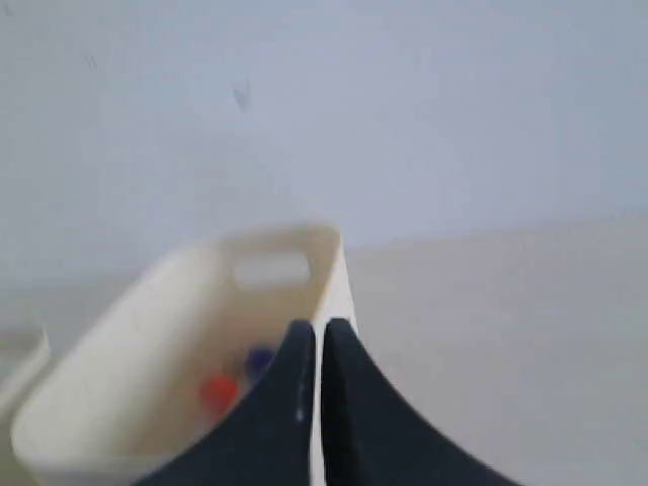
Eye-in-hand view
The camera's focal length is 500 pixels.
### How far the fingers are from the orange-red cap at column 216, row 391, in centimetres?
About 40 centimetres

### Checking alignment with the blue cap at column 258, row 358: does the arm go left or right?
Left

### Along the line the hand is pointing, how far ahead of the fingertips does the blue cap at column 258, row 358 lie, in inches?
About 13 inches

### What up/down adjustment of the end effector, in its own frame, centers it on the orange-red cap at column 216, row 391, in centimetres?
Down: 25 centimetres

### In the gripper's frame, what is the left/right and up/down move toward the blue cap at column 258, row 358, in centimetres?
Left: 6 centimetres; down: 23 centimetres

